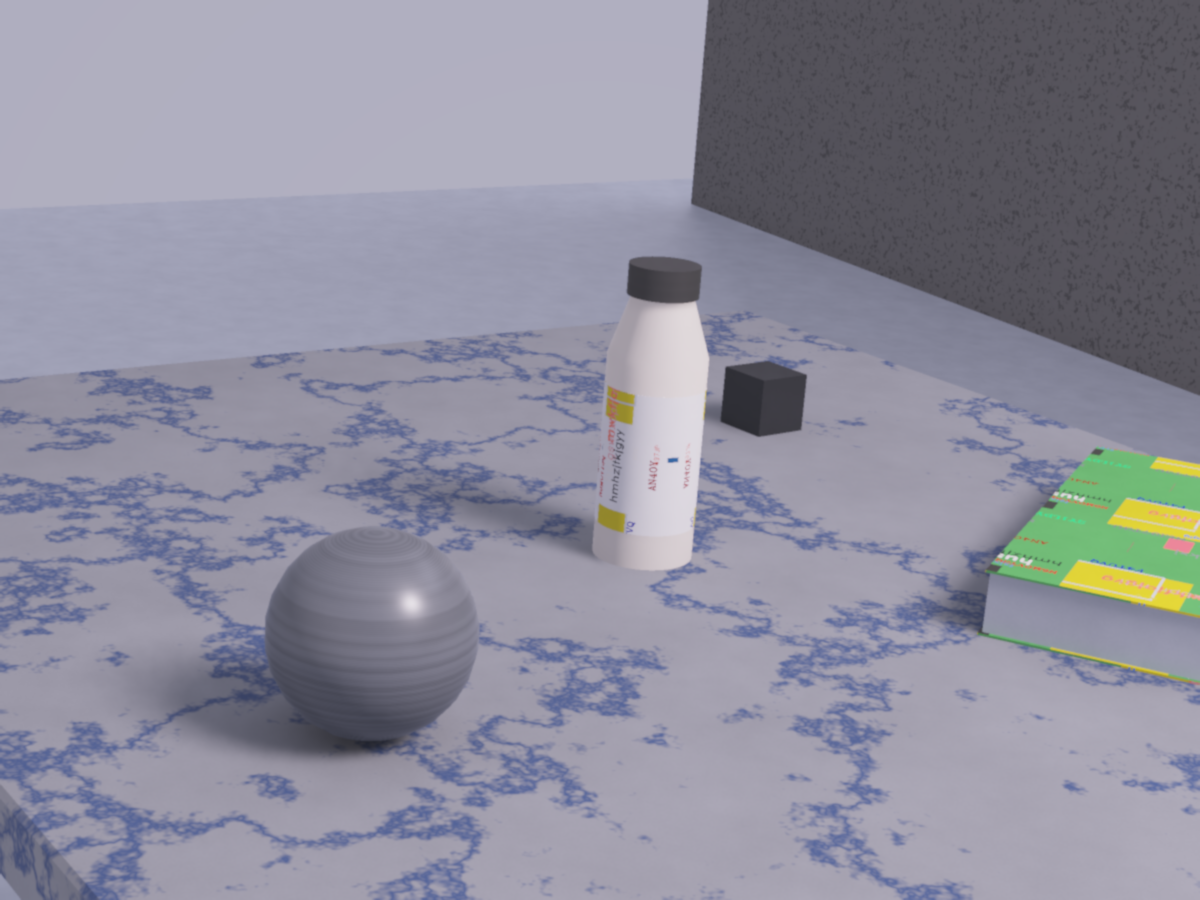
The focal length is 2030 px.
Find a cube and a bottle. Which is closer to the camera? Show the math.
Cube: pixel (763, 398), depth ≈ 104.1 cm
Bottle: pixel (652, 420), depth ≈ 82.5 cm
Compare the depths: 82.5 < 104.1
Closer: bottle
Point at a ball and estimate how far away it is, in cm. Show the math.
Location: (371, 633)
Endpoints: (372, 526), (372, 740)
Size in pixels = 740 - 526 = 214 px
True size ≈ 6.8 cm
Distance = focal length · true size / size in pixels = 2030 · 6.8 / 214 = 64.5 cm
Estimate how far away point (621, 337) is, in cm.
82.8
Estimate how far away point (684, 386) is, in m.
0.825
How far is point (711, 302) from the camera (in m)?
4.572
